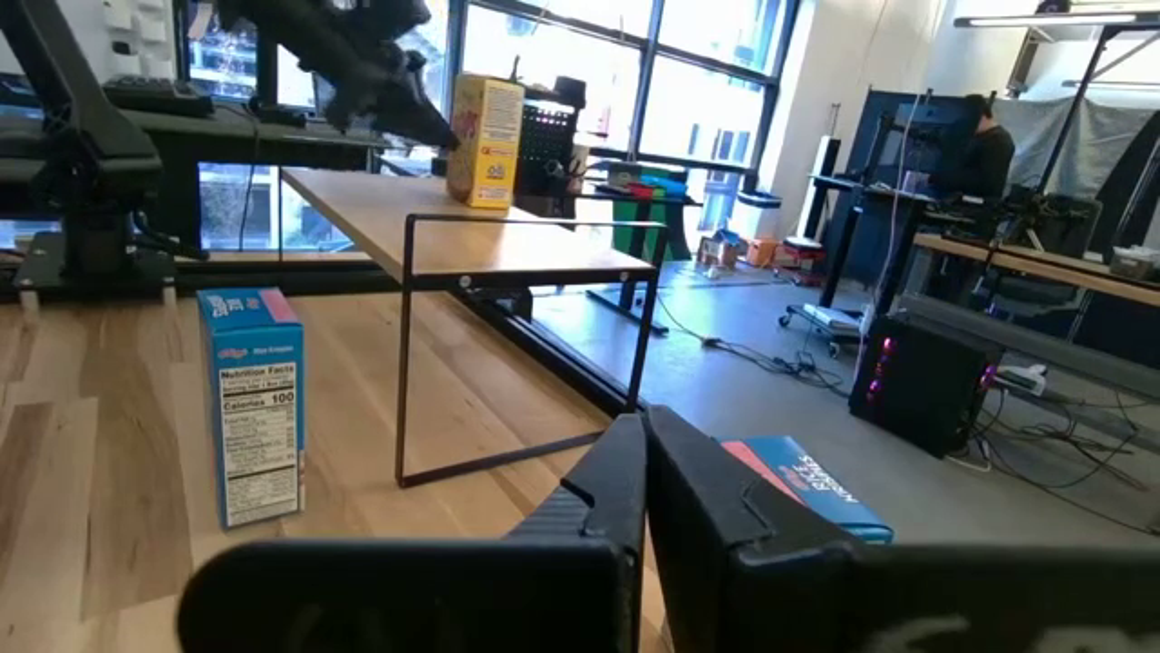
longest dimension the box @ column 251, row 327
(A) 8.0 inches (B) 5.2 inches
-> B
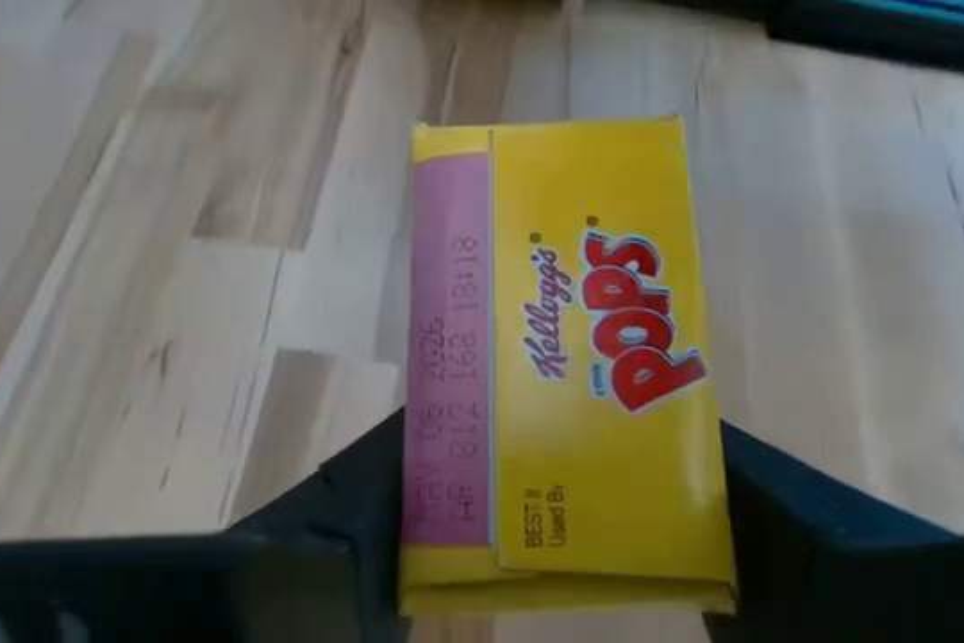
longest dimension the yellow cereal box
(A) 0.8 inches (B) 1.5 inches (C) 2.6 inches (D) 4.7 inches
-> C
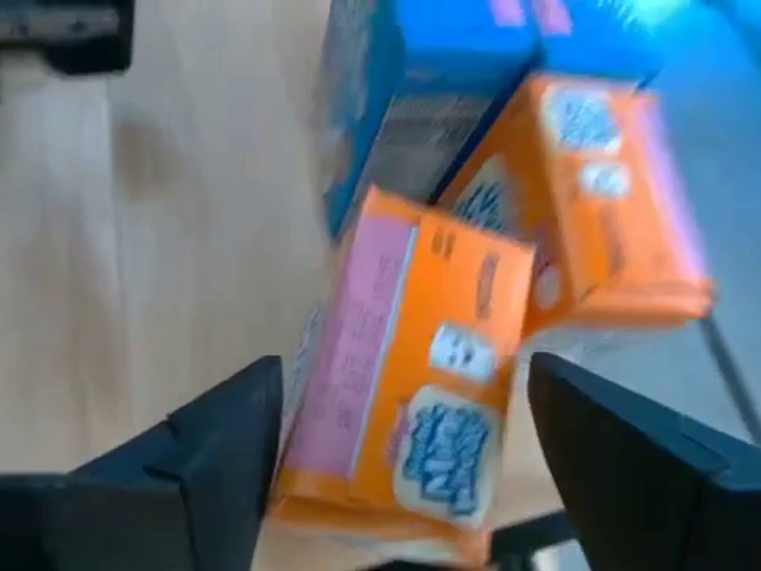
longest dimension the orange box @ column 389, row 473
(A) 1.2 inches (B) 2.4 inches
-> B
